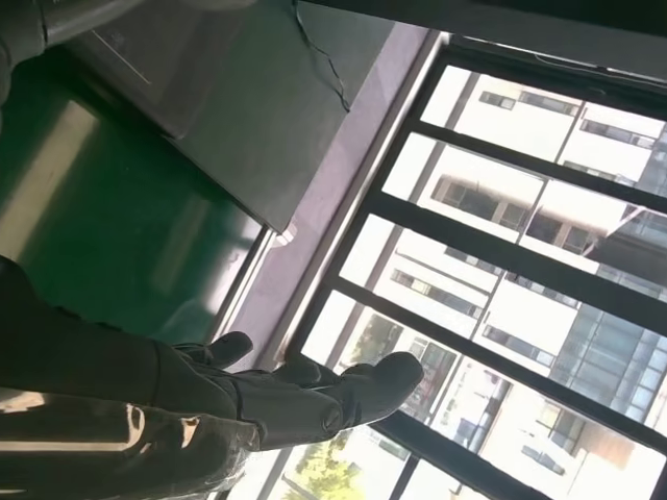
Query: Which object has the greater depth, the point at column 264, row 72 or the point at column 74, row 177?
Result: Looks like the point at column 264, row 72.
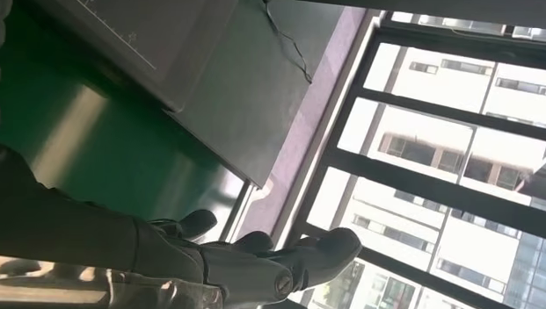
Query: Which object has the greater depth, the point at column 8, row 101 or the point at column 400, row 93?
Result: Looks like the point at column 400, row 93.
